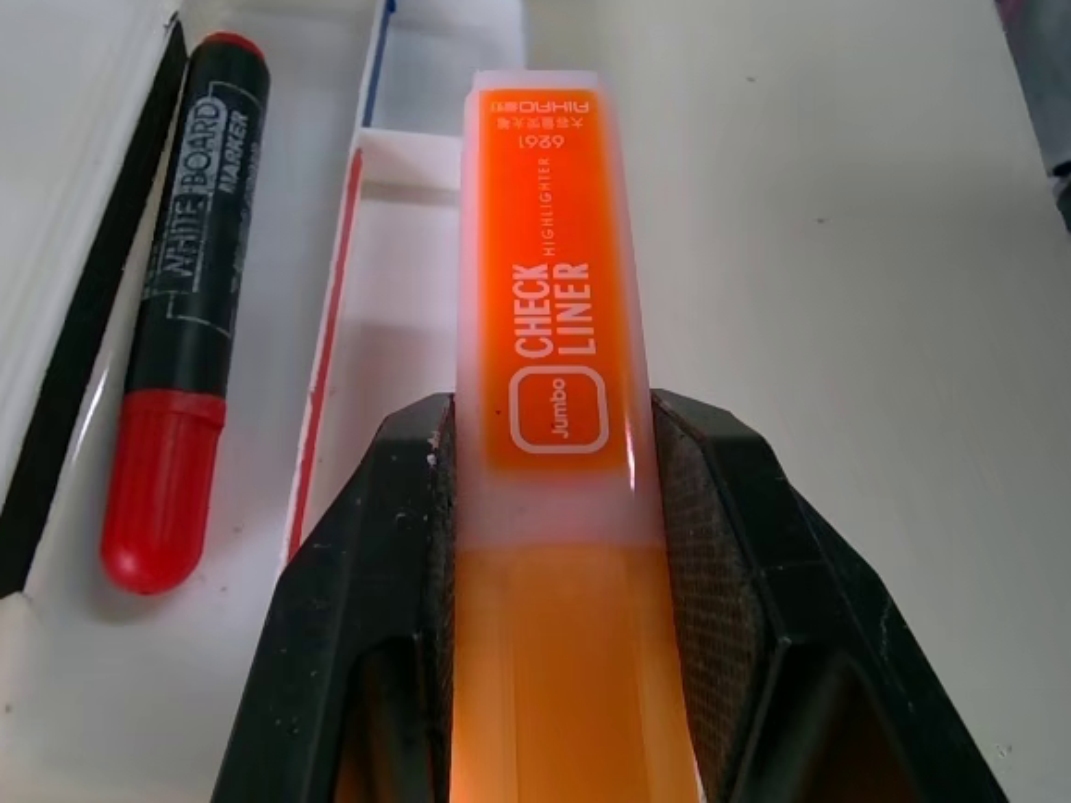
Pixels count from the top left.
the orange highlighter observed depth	4 inches
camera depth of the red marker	5 inches
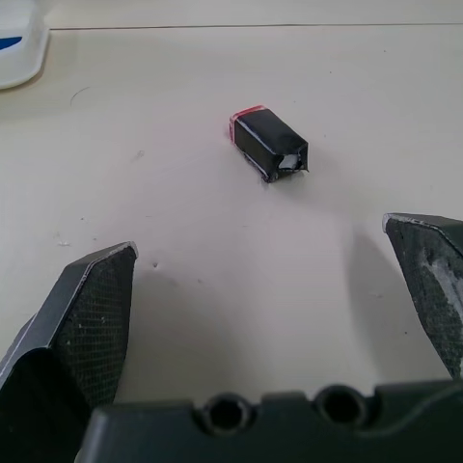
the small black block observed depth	5 inches
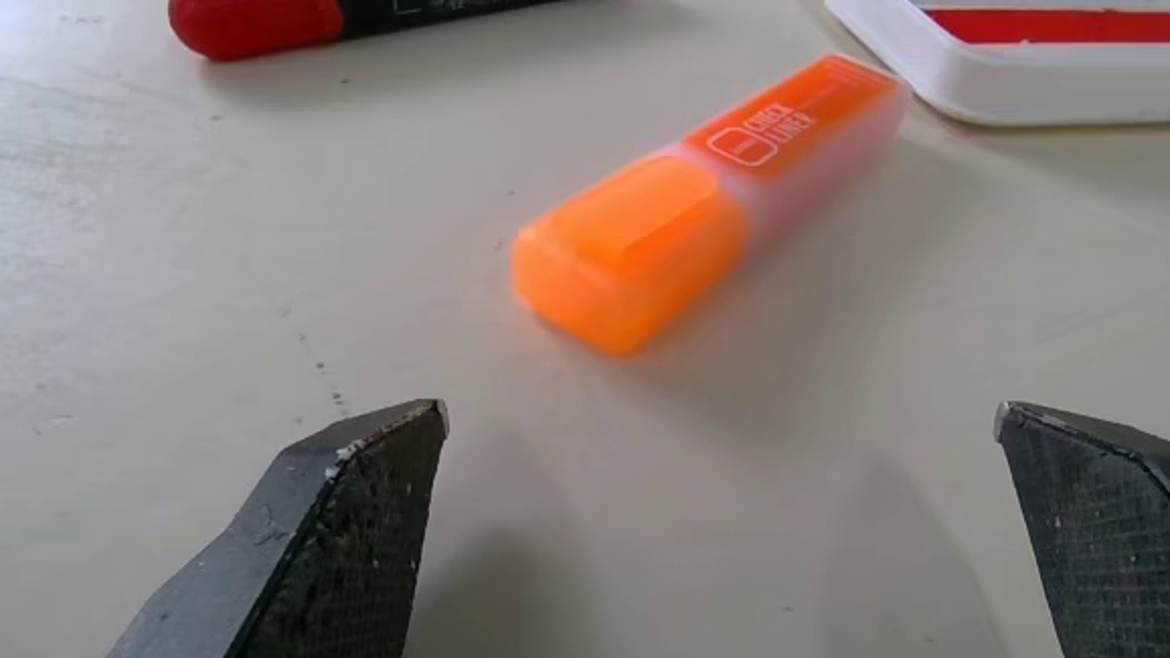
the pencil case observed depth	7 inches
